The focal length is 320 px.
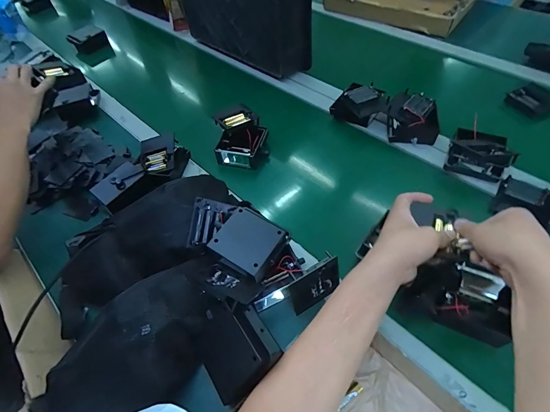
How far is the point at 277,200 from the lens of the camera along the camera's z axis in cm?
137.3

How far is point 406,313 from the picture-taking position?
0.46m

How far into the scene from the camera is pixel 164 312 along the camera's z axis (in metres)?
0.40

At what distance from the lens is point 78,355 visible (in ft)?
1.30

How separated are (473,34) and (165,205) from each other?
39.06 inches

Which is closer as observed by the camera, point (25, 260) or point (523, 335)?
point (523, 335)

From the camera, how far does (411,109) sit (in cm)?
64.0

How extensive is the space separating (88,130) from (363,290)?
0.71 meters

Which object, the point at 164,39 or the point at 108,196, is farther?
the point at 164,39

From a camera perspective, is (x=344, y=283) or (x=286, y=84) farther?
(x=286, y=84)

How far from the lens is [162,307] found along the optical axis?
406mm

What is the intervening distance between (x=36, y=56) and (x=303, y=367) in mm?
1166

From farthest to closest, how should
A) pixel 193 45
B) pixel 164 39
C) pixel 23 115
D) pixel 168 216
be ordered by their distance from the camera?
1. pixel 164 39
2. pixel 193 45
3. pixel 23 115
4. pixel 168 216

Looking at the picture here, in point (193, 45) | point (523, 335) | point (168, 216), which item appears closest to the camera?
point (523, 335)

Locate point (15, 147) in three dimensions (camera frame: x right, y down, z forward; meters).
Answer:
(-0.471, -0.107, 0.579)

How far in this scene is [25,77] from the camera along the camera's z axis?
0.63 metres

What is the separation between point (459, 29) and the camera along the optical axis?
95.1 centimetres

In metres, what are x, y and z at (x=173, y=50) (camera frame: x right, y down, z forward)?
(-0.396, -0.608, 1.256)

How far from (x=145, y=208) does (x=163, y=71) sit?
117.1 centimetres

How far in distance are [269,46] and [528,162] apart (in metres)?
0.68

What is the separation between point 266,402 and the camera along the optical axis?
32.8 centimetres

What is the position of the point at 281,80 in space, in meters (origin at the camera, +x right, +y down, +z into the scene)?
(0.017, -0.325, 0.835)

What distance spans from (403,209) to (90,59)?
119.1 centimetres
